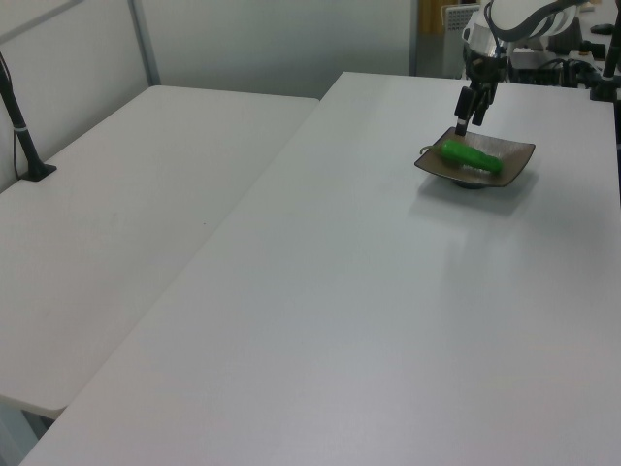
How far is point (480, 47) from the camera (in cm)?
116.9
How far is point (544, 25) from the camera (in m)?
1.04
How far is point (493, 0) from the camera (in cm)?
104.2
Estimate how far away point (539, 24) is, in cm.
102.0
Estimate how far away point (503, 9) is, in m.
1.02
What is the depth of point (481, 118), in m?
1.31
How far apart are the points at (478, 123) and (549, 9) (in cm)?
36.0
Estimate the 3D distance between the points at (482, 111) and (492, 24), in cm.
26.9
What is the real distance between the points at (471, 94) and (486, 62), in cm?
6.9
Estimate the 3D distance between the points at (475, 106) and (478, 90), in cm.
3.2
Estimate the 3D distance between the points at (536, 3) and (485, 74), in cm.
21.4
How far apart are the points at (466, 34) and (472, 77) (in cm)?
10.5
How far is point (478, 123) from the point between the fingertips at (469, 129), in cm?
4.4
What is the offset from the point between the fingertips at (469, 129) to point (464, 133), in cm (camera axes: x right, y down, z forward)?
-2.2, 1.6, -4.3
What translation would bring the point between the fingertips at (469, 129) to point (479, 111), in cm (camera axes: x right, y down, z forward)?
2.8, -4.3, 1.6
